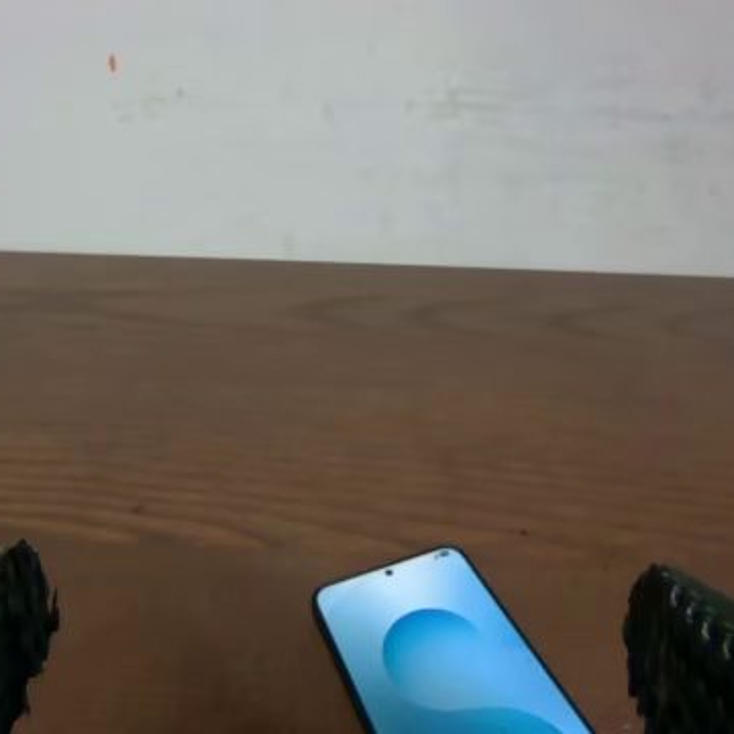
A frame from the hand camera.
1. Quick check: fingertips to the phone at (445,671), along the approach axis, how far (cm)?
10.7 cm
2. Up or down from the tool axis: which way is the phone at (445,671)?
down
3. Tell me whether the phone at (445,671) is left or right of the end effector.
right
